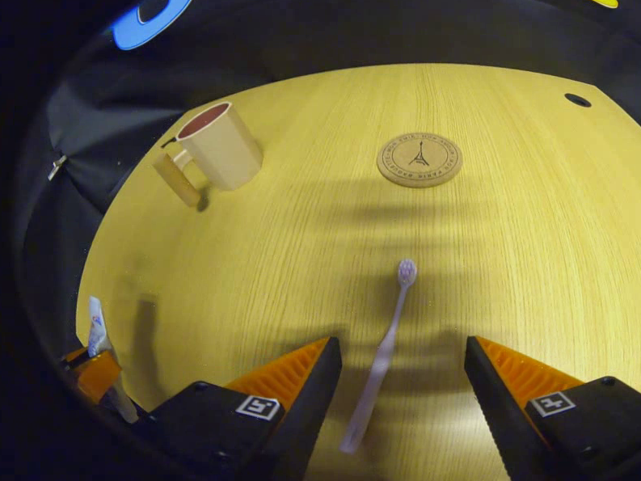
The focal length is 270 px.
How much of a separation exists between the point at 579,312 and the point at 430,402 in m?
0.14

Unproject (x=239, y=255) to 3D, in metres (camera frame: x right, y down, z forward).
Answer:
(-0.081, 0.017, 0.252)

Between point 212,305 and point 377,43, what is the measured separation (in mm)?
551

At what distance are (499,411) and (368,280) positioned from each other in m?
0.14

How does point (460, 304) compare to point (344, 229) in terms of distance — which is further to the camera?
point (344, 229)

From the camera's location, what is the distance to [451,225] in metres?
0.20

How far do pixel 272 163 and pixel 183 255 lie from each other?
0.547 ft

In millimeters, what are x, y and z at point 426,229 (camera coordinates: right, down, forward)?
(87, -10, 202)

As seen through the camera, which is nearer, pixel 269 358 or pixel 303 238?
pixel 269 358

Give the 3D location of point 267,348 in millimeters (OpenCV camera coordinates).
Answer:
(-48, 98, 194)

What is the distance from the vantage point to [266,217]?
0.27 metres

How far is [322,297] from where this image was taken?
0.661 feet

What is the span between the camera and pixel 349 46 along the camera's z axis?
384mm

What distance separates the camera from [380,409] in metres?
0.14

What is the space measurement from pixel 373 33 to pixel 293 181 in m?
0.38

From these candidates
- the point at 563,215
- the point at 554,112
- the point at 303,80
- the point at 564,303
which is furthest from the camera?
the point at 303,80

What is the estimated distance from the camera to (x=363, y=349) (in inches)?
6.69

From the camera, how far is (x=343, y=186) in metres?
0.26

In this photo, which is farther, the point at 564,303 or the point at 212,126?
the point at 212,126

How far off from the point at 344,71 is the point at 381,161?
1.172 ft

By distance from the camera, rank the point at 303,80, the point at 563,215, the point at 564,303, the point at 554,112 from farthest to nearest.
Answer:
the point at 303,80 → the point at 554,112 → the point at 563,215 → the point at 564,303

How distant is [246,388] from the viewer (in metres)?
0.10

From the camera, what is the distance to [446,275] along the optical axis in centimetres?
17.7
